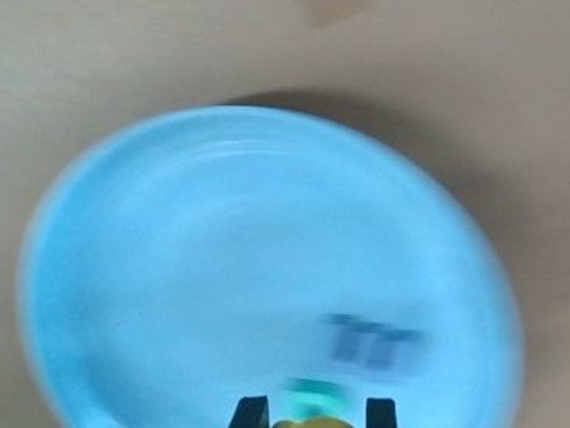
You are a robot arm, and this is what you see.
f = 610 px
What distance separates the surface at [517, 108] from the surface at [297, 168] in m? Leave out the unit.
0.082
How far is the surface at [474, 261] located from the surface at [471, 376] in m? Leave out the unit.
0.053
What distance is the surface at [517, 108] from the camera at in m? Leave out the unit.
0.208
